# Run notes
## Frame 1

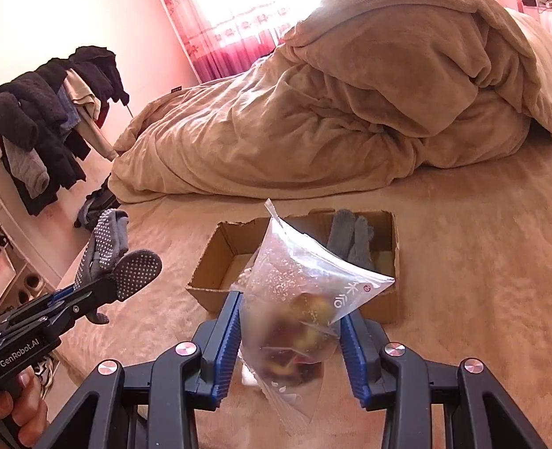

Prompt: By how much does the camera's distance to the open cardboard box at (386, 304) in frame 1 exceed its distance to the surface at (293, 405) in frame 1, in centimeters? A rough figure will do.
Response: The difference in camera distance, the open cardboard box at (386, 304) in frame 1 minus the surface at (293, 405) in frame 1, is 14 centimeters.

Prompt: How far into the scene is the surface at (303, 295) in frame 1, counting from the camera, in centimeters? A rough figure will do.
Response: The depth of the surface at (303, 295) in frame 1 is 10 centimeters.

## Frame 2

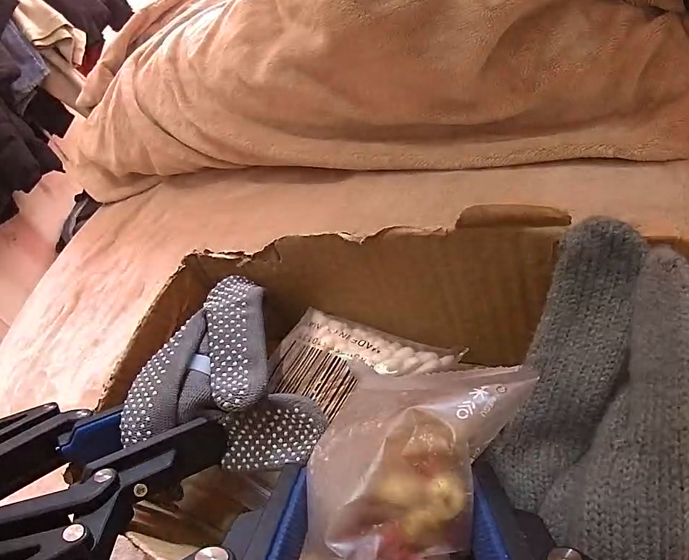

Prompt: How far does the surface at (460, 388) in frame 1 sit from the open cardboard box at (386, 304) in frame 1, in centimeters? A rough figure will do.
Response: A straight line from the open cardboard box at (386, 304) in frame 1 to the surface at (460, 388) in frame 1 would be 20 centimeters long.

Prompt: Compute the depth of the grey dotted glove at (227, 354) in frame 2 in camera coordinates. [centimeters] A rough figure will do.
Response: The camera's distance to the grey dotted glove at (227, 354) in frame 2 comes out to 15 centimeters.

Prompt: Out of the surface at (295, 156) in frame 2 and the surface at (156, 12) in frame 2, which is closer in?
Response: When the surface at (295, 156) in frame 2 and the surface at (156, 12) in frame 2 are compared by distance to the camera, the closer is the surface at (295, 156) in frame 2.

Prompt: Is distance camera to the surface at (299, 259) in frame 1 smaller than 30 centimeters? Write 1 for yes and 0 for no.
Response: 1

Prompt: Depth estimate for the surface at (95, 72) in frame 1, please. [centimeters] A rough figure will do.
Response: The estimated depth of the surface at (95, 72) in frame 1 from the camera is 132 centimeters.

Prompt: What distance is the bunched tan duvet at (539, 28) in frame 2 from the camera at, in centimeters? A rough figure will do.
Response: As far as I can tell, the bunched tan duvet at (539, 28) in frame 2 is 21 centimeters from the camera.

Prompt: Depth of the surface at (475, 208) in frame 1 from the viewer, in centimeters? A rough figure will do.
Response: The estimated depth of the surface at (475, 208) in frame 1 from the camera is 34 centimeters.

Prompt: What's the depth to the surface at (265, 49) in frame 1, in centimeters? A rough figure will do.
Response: The scene depth at the surface at (265, 49) in frame 1 is 234 centimeters.

